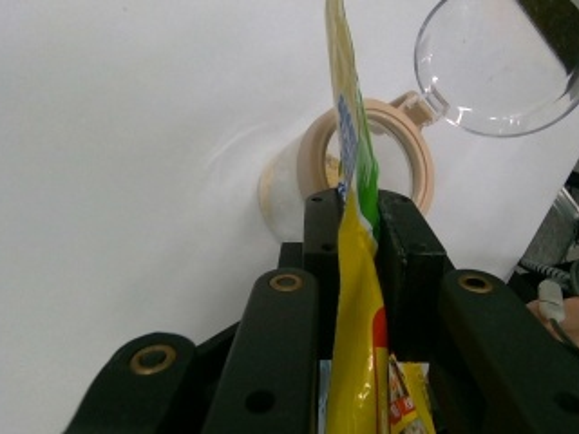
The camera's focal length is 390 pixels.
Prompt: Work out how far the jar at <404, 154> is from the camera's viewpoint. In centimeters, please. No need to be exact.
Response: 23 cm.

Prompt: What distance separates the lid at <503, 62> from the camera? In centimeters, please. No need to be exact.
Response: 19 cm.

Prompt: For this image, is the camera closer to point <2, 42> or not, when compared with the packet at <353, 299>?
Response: No.

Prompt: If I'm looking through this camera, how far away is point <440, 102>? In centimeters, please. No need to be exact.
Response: 21 cm.

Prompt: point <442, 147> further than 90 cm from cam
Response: No.

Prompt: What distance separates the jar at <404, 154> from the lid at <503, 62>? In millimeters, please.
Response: 69 mm.

